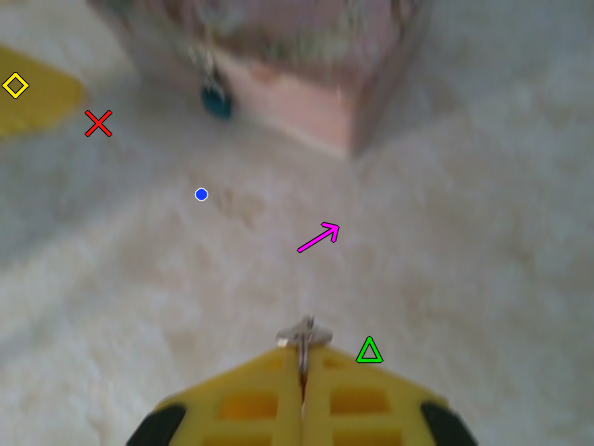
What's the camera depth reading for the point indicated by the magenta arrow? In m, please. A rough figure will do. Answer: 0.29
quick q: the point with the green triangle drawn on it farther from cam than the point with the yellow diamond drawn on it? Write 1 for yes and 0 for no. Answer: 1
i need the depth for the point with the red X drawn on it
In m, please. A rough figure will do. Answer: 0.35
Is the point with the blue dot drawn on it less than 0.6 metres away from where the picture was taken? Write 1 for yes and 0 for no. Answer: 1
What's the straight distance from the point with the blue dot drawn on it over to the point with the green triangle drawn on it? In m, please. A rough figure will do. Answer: 0.18
